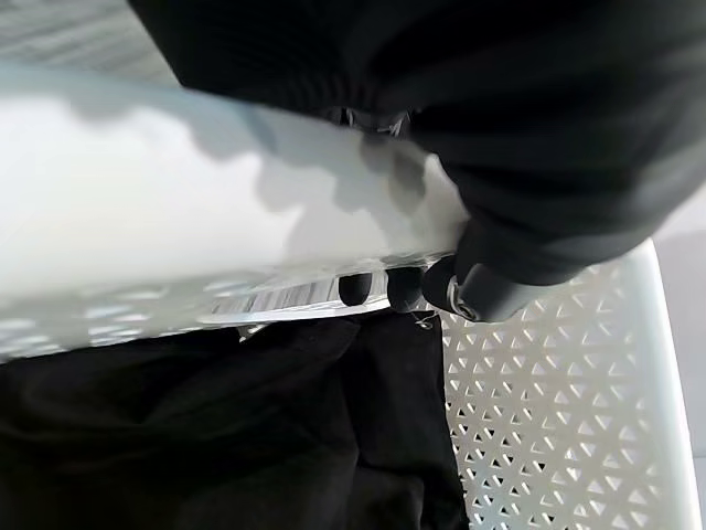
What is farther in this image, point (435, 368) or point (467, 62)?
point (435, 368)

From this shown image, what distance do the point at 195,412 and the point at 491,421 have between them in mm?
198

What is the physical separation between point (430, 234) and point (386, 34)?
5.8 centimetres

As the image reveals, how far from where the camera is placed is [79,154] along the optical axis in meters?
0.04

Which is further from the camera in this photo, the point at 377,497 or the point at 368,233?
the point at 377,497

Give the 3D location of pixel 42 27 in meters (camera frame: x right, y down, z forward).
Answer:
(-0.121, -0.100, 0.128)

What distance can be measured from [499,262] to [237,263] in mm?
61

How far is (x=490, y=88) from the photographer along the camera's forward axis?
0.05m

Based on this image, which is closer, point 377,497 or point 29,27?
point 29,27

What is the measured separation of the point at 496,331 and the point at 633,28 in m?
0.23

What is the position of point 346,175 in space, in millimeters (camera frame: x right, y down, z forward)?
(-2, -24, 73)

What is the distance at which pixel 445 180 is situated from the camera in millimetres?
98

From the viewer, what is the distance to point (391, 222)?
0.283ft

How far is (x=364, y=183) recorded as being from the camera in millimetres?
77

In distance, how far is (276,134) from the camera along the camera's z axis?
0.203 feet

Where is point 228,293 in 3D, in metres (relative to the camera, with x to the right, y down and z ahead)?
(-0.033, 0.002, 0.089)

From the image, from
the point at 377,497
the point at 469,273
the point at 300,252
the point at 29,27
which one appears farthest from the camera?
the point at 377,497

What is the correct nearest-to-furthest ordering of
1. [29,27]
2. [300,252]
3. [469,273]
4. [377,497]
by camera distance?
[300,252] < [469,273] < [29,27] < [377,497]

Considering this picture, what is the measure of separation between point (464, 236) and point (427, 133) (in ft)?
0.16

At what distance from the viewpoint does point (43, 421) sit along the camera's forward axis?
0.13 metres

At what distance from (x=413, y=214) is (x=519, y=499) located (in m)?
0.23

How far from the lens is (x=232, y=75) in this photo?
0.06 metres

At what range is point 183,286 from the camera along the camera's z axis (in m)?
0.06
